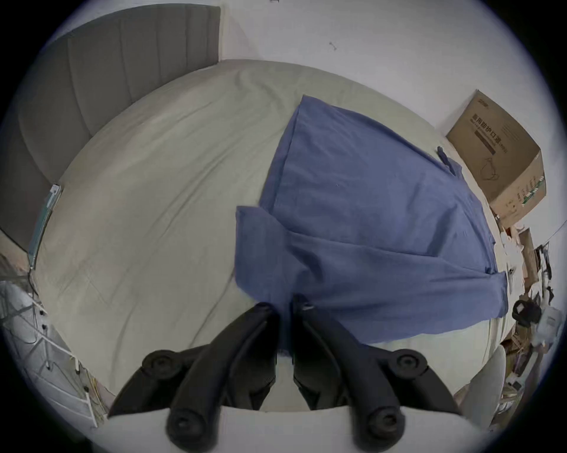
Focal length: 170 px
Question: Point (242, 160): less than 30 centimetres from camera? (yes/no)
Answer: yes

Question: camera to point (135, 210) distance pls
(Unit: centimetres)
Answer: 12.6 centimetres

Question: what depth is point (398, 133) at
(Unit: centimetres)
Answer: 31.9 centimetres

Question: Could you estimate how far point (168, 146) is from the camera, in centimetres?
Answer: 17.2 centimetres

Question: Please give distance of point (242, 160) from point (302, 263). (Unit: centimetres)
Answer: 12.6 centimetres

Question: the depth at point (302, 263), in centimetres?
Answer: 13.0 centimetres

